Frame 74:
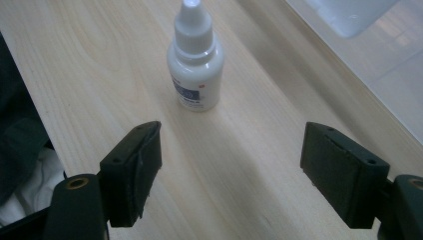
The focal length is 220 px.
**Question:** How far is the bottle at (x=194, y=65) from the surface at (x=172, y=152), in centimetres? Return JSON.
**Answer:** {"result_cm": 6.7}

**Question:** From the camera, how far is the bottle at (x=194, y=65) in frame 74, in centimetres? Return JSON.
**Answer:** {"result_cm": 10.6}

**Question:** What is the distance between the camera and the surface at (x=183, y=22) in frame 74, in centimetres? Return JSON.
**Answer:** {"result_cm": 8.9}

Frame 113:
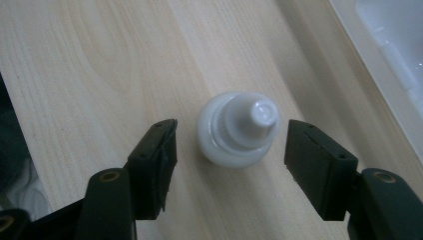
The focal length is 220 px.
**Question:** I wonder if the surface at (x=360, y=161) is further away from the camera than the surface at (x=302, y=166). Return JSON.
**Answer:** {"result": true}

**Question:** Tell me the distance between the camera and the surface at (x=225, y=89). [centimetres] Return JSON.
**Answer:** {"result_cm": 13.7}

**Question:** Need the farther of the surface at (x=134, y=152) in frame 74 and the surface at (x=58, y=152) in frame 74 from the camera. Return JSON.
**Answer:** {"result": "surface at (x=58, y=152) in frame 74"}

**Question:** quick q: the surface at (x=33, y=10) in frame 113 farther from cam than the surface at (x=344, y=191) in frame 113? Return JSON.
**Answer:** {"result": true}

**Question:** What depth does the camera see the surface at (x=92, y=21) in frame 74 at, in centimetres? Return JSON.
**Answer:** {"result_cm": 17.7}

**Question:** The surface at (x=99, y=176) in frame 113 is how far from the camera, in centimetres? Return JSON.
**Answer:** {"result_cm": 6.5}

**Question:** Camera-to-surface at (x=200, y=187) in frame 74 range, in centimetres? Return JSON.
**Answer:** {"result_cm": 14.2}

